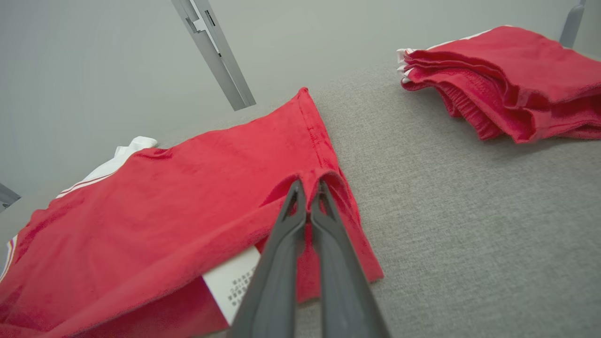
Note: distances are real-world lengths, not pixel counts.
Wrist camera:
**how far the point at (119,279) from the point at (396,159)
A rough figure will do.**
10 inches

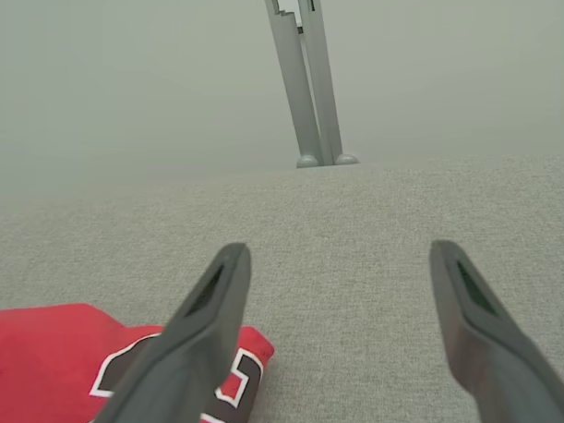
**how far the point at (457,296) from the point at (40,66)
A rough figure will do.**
35 inches

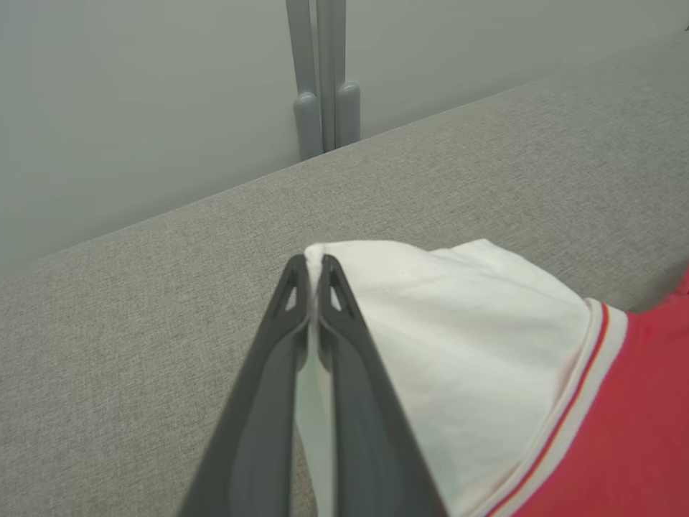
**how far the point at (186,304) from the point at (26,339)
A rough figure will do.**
4 inches

